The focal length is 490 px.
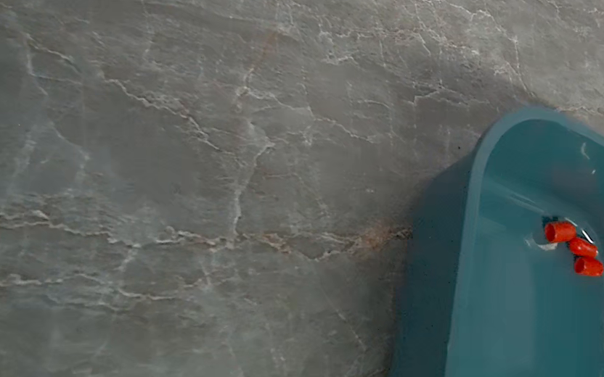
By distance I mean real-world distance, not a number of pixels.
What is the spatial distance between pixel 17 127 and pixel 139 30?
0.175 feet

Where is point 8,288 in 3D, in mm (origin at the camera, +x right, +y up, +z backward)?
(-87, -28, -190)

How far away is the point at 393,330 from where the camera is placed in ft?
0.745

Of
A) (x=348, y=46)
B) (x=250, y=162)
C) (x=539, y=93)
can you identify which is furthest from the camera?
(x=539, y=93)

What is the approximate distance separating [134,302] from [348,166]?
3.84 inches

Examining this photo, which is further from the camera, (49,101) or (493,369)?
(493,369)

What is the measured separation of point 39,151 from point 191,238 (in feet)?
0.185

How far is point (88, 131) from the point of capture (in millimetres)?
206

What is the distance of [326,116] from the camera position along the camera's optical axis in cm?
23.7

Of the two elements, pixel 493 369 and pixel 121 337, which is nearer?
pixel 121 337

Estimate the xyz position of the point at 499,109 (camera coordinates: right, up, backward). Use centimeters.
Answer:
(12.0, 4.5, -27.8)

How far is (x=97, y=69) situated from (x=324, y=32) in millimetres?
98

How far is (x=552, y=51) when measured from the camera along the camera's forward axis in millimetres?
308

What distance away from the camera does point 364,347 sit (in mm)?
221

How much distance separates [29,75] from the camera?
203 millimetres

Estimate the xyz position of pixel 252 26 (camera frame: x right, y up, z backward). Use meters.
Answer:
(-0.020, 0.070, -0.235)

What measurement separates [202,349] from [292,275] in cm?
4.0

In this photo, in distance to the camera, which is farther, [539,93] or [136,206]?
[539,93]

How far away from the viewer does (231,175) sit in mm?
218

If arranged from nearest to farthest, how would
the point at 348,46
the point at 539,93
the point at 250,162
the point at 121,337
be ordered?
1. the point at 121,337
2. the point at 250,162
3. the point at 348,46
4. the point at 539,93

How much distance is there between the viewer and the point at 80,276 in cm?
19.6

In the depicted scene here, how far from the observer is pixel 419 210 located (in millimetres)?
235

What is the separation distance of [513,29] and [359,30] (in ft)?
0.390
